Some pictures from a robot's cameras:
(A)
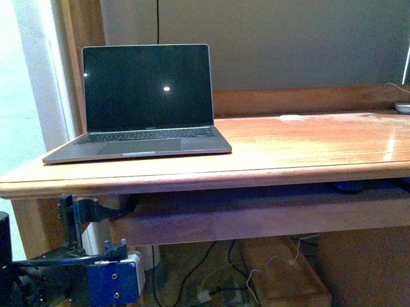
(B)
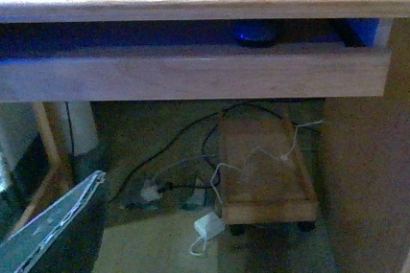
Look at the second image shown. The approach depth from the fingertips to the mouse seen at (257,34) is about 26.8 centimeters.
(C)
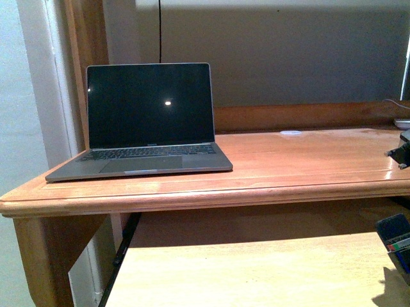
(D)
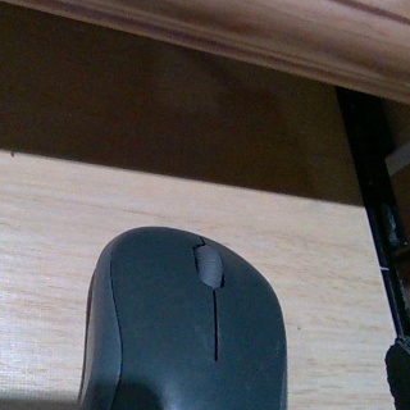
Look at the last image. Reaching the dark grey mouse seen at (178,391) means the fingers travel 0.2 centimeters to the right, 1.4 centimeters down and 0.4 centimeters forward.
